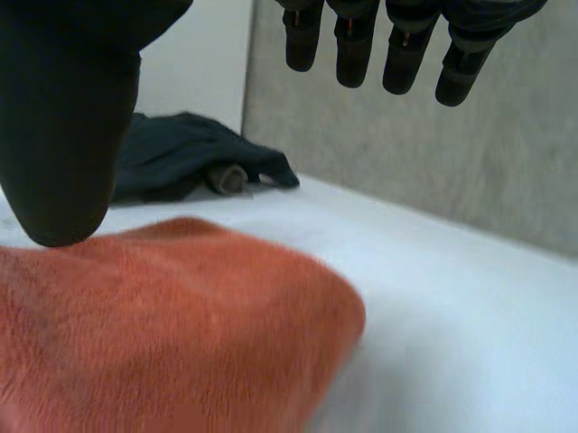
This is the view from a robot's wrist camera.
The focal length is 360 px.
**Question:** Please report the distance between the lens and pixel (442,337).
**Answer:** 291mm

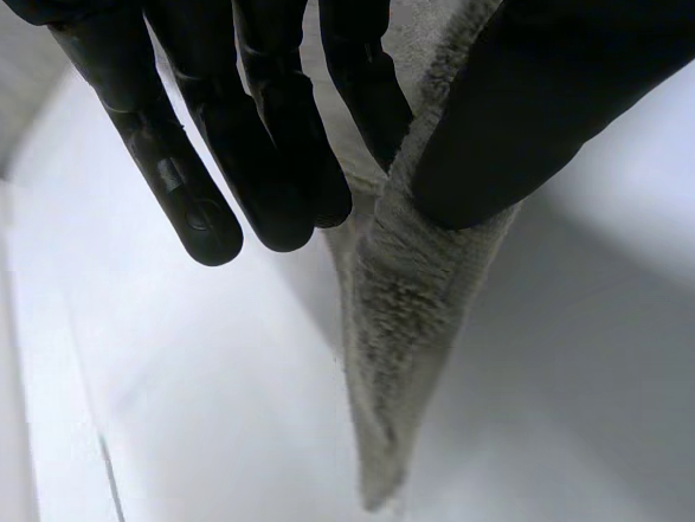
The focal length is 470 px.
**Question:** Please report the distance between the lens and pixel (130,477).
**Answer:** 270mm

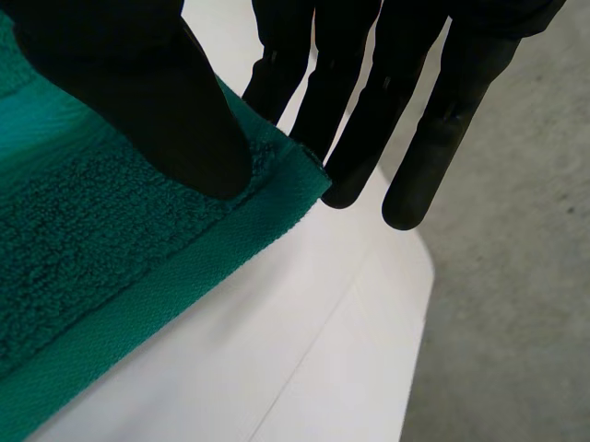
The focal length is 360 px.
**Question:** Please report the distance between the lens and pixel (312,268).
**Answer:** 326mm

